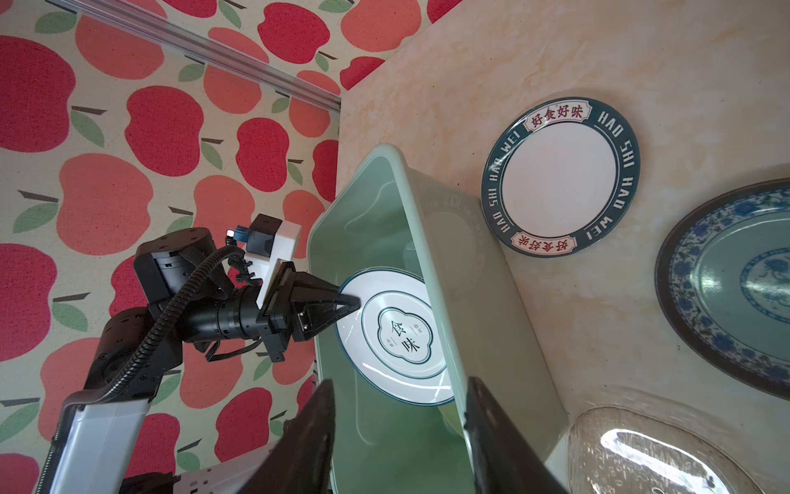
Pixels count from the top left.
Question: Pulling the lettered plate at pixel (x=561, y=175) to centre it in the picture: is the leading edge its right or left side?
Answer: Left

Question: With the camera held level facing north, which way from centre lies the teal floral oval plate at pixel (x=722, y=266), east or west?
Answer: East

